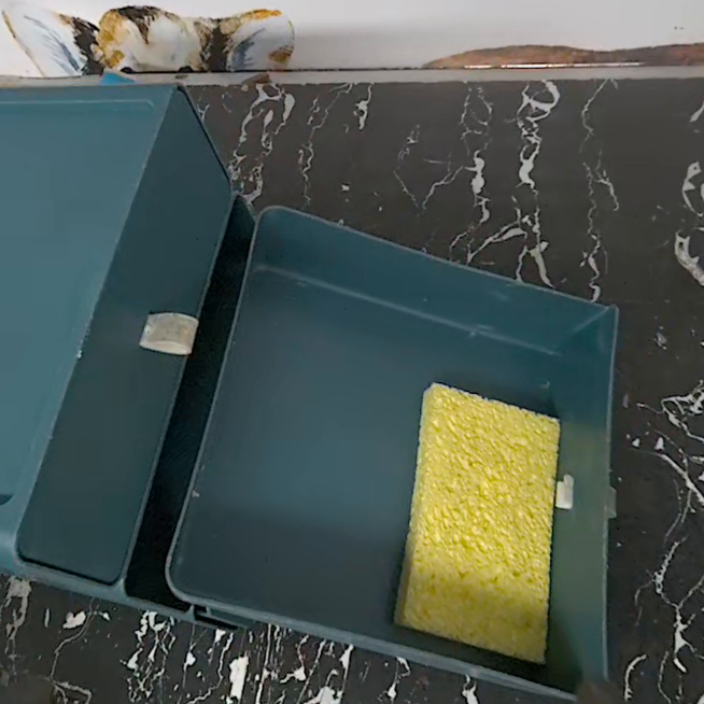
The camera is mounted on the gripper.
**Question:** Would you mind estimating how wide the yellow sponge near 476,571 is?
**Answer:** 77 mm

